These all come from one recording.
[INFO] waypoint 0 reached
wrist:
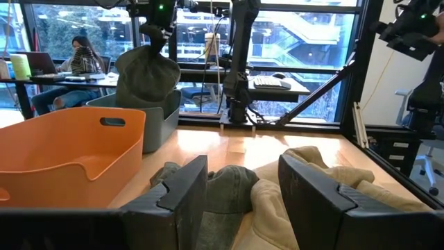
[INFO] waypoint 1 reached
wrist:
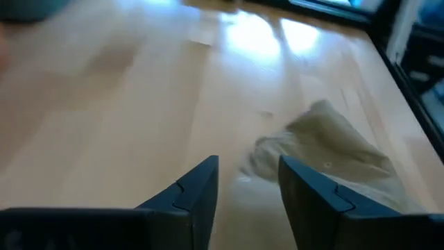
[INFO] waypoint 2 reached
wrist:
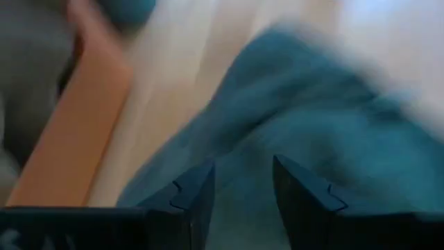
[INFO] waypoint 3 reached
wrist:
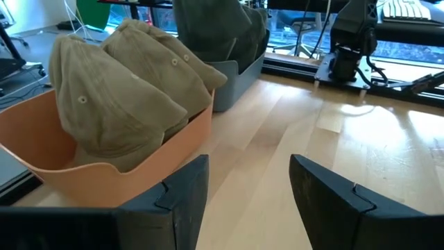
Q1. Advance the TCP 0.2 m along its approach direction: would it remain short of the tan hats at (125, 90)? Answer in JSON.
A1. {"answer": false}

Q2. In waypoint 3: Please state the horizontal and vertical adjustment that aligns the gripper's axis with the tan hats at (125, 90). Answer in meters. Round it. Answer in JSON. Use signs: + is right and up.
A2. {"right_m": -0.11, "up_m": 0.01}

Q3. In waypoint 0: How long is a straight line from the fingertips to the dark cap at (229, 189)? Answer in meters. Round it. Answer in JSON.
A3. {"answer_m": 0.24}

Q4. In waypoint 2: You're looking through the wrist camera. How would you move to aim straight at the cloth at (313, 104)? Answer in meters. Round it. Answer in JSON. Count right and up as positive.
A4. {"right_m": 0.05, "up_m": 0.02}

